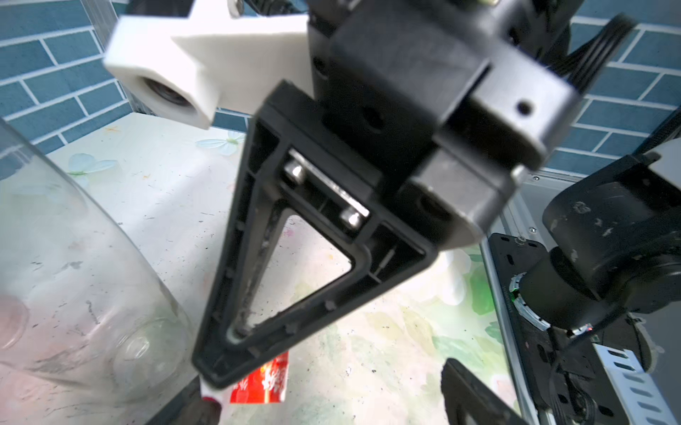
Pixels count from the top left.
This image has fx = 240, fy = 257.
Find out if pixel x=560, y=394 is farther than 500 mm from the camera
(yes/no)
no
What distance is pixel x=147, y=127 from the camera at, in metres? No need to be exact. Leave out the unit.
0.48
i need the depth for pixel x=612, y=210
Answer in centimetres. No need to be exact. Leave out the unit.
18
